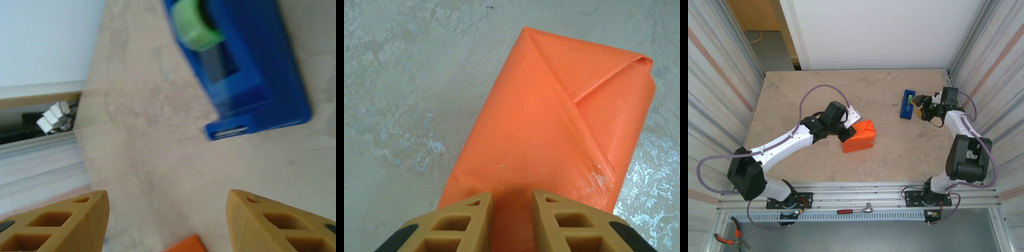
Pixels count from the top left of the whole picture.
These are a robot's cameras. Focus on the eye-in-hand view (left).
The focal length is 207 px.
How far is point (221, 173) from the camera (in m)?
0.25
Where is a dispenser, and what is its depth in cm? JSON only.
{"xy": [246, 68], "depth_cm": 13.9}
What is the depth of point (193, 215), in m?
0.32
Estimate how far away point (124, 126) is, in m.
0.46
